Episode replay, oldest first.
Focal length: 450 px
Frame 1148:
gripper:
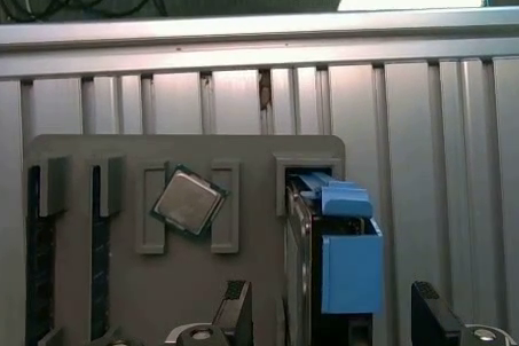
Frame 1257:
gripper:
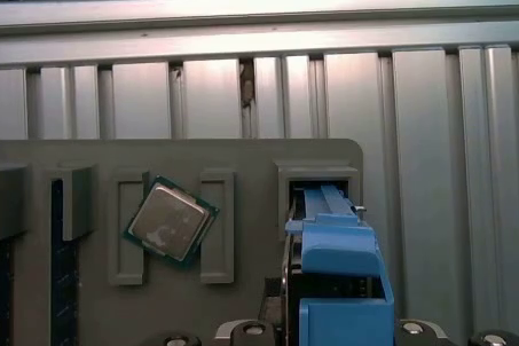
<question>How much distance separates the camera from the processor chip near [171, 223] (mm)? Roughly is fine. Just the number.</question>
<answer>236</answer>
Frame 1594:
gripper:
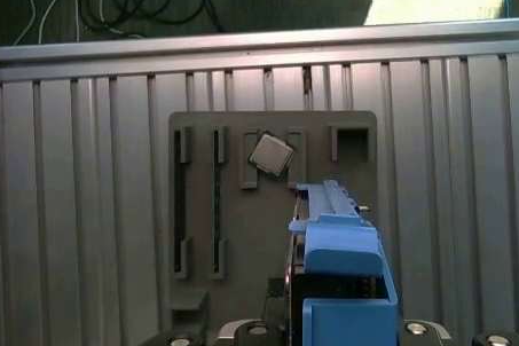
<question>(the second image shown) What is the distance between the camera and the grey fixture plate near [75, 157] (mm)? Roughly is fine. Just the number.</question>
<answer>242</answer>
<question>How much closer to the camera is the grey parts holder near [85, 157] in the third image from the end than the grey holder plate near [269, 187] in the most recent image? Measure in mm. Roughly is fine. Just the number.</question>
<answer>153</answer>
